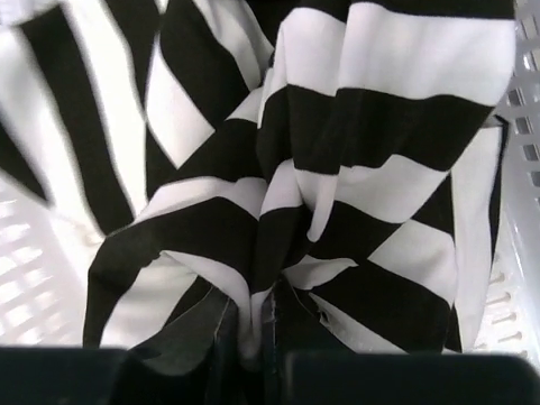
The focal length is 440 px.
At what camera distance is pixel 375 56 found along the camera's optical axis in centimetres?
12.5

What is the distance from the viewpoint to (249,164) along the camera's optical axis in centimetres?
15.2

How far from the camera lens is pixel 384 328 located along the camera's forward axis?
0.152m

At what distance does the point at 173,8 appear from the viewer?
0.540 feet

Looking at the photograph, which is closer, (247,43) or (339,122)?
(339,122)

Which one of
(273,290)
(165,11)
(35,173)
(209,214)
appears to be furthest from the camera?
(35,173)

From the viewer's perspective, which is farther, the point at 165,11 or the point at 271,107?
the point at 165,11

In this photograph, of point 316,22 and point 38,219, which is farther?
point 38,219

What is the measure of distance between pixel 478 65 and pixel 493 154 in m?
0.056

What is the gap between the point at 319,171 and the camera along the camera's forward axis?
0.132 metres

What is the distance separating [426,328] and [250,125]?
0.317ft

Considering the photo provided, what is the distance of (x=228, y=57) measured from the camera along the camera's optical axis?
168 mm

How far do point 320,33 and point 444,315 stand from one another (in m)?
0.108

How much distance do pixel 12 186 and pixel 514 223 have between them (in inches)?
9.23

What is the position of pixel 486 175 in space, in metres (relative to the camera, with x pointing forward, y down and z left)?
(0.166, -0.010, -0.082)

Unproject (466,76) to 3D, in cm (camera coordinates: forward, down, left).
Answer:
(12.3, -3.5, -5.5)

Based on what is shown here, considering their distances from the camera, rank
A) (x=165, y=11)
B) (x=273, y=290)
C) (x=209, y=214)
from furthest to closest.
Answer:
(x=165, y=11)
(x=209, y=214)
(x=273, y=290)

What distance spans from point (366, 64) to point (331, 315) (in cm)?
8.1

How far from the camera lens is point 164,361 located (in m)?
0.067

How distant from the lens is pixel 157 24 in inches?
7.11

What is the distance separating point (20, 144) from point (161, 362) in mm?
163

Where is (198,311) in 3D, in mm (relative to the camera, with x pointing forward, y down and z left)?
(97, 24, 16)

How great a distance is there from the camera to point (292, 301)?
10.4 cm
